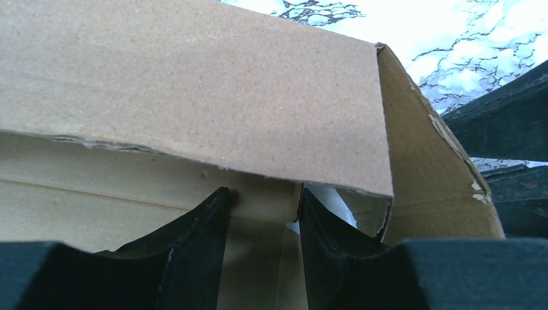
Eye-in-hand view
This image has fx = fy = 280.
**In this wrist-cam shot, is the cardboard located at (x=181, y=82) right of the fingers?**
no

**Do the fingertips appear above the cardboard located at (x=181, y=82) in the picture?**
no

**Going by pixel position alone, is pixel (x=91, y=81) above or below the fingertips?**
above

